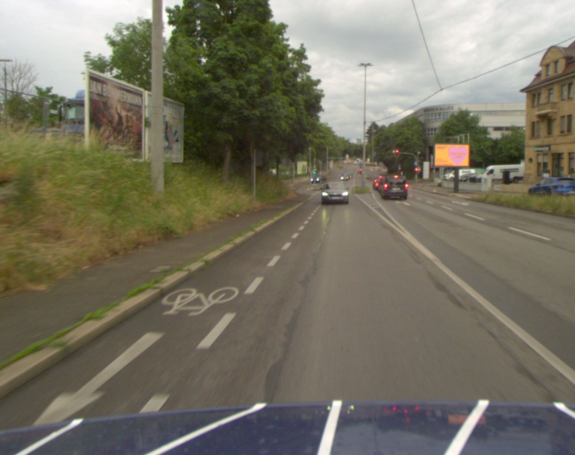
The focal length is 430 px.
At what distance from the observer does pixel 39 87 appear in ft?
148

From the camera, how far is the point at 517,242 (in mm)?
11149

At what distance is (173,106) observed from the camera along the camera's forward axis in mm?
19951

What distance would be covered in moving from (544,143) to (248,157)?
103 feet

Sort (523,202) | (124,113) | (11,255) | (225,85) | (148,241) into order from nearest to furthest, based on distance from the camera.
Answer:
(11,255)
(148,241)
(124,113)
(225,85)
(523,202)

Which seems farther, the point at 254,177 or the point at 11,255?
the point at 254,177

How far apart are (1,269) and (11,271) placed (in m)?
0.35

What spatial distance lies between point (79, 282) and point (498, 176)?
58587mm

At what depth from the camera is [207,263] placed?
8.89m

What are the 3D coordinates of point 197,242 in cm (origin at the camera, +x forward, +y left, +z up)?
(1160, 224, -32)

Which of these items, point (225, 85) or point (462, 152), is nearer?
point (225, 85)

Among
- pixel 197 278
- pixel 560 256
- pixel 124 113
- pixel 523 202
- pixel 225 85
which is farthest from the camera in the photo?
pixel 523 202

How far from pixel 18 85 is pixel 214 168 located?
27.4 metres

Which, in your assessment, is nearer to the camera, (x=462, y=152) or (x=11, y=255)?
(x=11, y=255)

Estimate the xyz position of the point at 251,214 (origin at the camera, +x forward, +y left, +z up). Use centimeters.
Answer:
(1996, 152, 67)

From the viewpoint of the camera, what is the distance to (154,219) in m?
12.0

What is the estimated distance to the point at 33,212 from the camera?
8.06 metres

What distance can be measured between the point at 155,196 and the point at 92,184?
259 centimetres

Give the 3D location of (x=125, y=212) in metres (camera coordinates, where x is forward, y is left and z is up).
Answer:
(11.39, 3.95, 0.45)

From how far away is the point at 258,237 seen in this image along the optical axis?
13.3 metres

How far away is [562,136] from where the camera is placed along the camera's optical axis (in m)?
39.4

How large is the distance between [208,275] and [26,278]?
2.73 meters

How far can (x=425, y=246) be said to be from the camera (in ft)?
34.8
